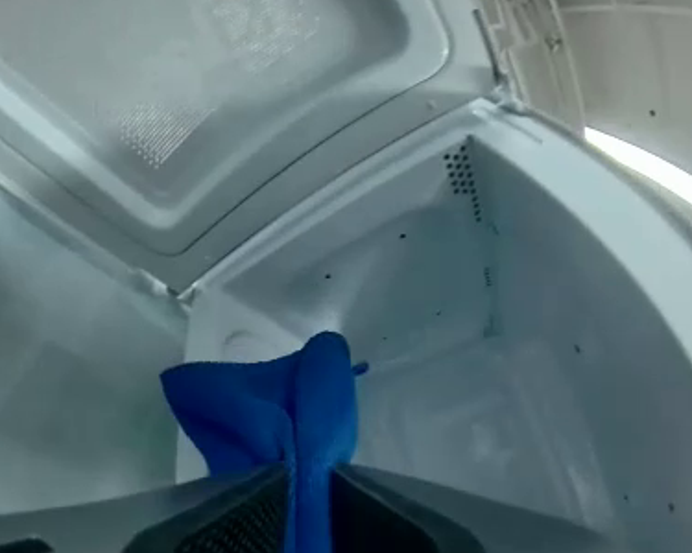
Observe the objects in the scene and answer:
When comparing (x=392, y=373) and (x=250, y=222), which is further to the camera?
(x=392, y=373)

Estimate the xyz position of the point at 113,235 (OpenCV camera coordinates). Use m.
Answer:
(-0.147, -0.033, 0.146)

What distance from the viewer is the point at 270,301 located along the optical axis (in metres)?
0.199

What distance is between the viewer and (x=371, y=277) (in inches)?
9.19

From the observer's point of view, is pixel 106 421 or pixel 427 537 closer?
pixel 427 537

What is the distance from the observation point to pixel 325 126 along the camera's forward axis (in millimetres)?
133

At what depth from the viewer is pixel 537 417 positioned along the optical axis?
252 mm

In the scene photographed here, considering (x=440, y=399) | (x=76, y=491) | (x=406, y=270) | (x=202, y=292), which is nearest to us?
(x=76, y=491)

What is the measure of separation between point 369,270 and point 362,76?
137 millimetres

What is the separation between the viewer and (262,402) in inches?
4.24

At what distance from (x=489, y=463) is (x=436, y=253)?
0.255m

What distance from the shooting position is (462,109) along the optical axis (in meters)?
0.139

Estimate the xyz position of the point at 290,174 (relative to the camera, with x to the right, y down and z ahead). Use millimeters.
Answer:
(-28, -55, 146)

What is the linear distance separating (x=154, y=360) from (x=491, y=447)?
35.7 cm

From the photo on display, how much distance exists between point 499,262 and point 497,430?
0.211 metres

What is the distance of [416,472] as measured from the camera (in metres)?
0.291

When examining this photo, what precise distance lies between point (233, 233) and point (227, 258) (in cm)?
2.0

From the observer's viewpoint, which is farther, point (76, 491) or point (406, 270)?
point (406, 270)

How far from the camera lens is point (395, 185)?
15.5cm

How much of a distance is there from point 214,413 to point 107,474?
0.073 meters

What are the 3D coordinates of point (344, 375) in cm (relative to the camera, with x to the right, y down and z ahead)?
(0.0, 4.5, 12.3)

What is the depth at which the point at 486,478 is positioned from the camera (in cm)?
25.6

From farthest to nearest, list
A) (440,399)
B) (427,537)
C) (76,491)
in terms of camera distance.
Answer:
1. (440,399)
2. (76,491)
3. (427,537)
